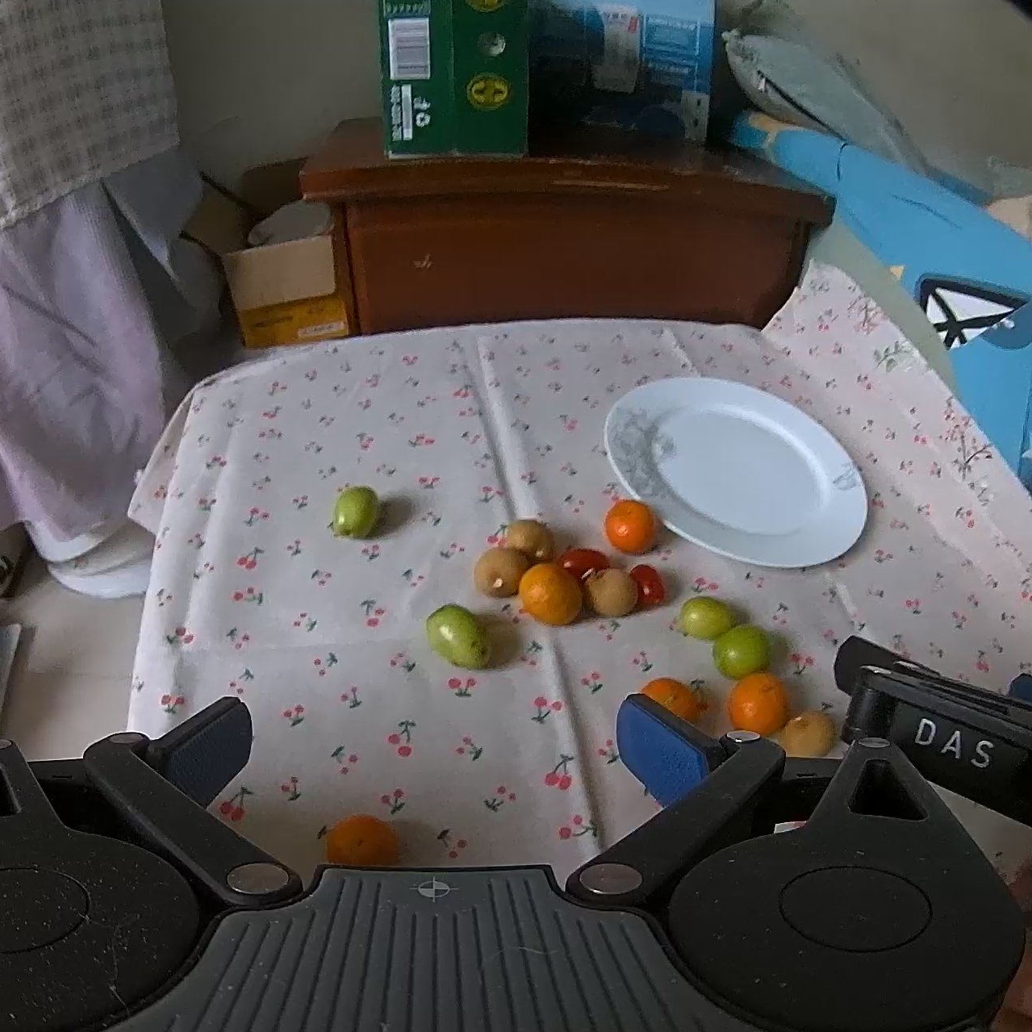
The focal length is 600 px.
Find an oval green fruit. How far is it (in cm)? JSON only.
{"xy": [455, 632], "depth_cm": 29.3}
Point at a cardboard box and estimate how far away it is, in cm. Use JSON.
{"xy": [455, 60], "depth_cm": 33.8}
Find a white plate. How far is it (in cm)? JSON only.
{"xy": [737, 471], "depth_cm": 39.0}
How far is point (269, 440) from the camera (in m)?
0.436
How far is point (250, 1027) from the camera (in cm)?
3.8
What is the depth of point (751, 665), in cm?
27.2
